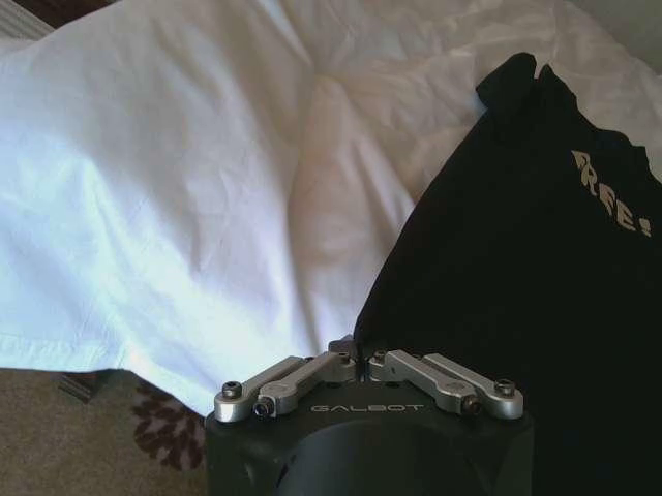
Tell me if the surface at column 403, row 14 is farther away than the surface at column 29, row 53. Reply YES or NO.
YES

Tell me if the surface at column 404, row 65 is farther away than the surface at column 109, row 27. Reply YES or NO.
YES

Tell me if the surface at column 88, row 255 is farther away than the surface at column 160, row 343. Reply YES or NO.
NO

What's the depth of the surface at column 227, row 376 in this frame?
The estimated depth of the surface at column 227, row 376 from the camera is 28.9 cm.

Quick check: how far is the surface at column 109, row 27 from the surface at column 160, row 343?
As the crow flies, the surface at column 109, row 27 to the surface at column 160, row 343 is 21.0 cm.

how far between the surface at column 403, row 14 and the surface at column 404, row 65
distance from the surface at column 403, row 14 to the surface at column 404, row 65 is roughly 11.1 cm

